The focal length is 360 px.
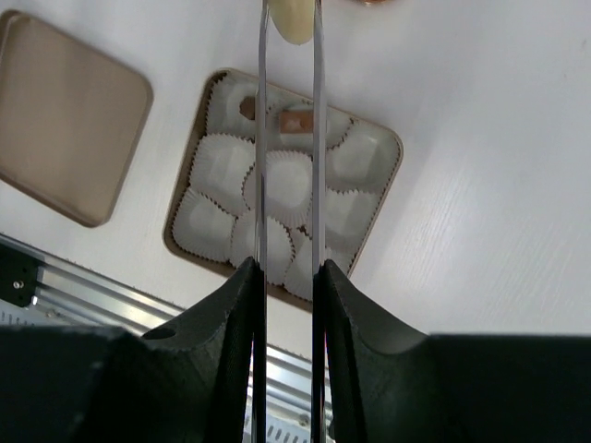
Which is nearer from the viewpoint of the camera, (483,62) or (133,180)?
(483,62)

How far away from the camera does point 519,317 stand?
14.46 inches

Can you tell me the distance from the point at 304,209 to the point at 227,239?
0.090 m

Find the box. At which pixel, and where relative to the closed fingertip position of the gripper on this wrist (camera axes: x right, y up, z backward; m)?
(394,152), offset (0.090, 0.079, -0.174)

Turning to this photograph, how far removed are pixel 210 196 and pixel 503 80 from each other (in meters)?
0.299

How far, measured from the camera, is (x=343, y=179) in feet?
1.137

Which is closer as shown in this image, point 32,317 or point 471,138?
point 471,138

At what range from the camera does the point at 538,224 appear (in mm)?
345

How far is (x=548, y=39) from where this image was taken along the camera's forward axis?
12.25 inches

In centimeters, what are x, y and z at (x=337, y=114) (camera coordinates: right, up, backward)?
(3.7, 9.8, -33.2)

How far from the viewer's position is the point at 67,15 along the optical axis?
0.376m

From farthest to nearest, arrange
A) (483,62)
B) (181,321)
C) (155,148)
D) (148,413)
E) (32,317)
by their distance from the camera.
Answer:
1. (32,317)
2. (155,148)
3. (483,62)
4. (181,321)
5. (148,413)

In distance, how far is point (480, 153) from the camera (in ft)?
1.115

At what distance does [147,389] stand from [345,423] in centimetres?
4.2

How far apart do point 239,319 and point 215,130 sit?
0.298 meters

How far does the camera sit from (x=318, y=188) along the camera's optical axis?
13.60 inches

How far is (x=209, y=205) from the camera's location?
0.382 metres

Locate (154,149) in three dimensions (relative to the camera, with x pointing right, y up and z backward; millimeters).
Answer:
(-155, 78, -392)
